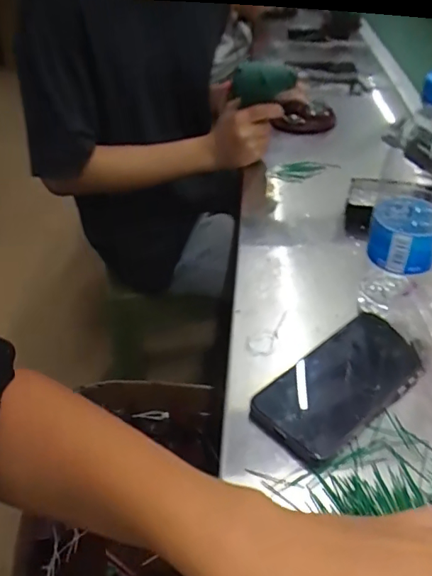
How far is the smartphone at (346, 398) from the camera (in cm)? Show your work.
Opposite edges: (278, 441), (397, 332)
True size across the line of sight ≈ 13.8 cm
Apparent size = √((397 − 278)² + (441 − 332)²) = 161 px
Focal length ≈ 510 px
Depth = focal length × true size ÷ apparent size = 510 × 13.8 ÷ 161 = 43.7 cm
